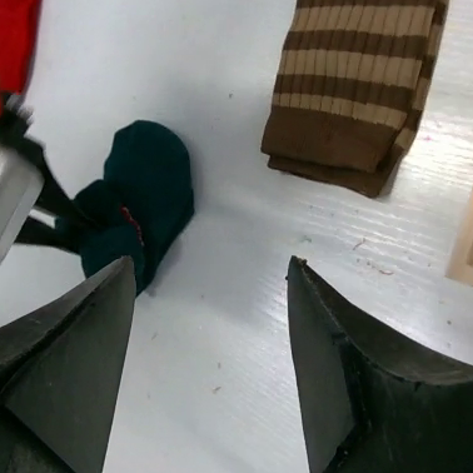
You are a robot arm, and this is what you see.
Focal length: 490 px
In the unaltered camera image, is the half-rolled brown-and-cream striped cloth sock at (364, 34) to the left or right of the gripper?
right
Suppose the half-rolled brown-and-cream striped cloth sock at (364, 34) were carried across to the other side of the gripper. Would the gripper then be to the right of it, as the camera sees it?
yes
